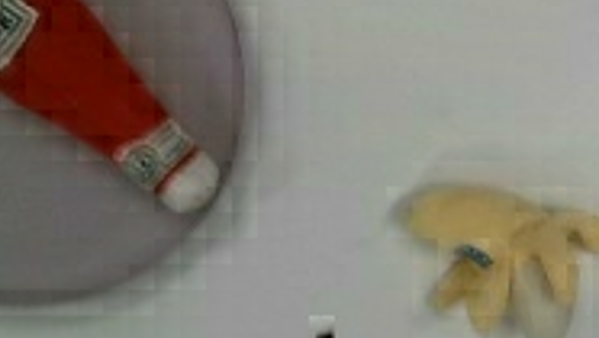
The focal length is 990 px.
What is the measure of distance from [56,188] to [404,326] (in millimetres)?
205

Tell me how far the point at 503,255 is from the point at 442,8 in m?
0.145

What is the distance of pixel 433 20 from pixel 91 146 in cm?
19.9

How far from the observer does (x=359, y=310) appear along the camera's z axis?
548 millimetres

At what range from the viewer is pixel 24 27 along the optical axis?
20.18 inches

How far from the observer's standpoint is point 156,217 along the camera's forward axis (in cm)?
55.8

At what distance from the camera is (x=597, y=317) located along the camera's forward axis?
53.9cm

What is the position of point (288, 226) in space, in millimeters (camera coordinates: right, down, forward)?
(-6, 32, 554)

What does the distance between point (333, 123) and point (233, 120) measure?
5.6 cm

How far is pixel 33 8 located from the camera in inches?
20.25

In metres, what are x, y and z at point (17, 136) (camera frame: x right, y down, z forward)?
(-0.151, -0.017, 0.555)

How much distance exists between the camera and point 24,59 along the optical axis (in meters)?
0.513

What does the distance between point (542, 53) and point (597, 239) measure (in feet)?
0.362

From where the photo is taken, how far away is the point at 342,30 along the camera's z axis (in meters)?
0.565

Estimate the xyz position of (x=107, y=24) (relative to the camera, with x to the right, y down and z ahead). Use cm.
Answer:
(-10.1, -7.7, 54.5)

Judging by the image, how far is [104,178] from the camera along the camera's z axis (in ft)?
1.816

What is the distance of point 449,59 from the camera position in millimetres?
561

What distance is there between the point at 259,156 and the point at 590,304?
20.3cm
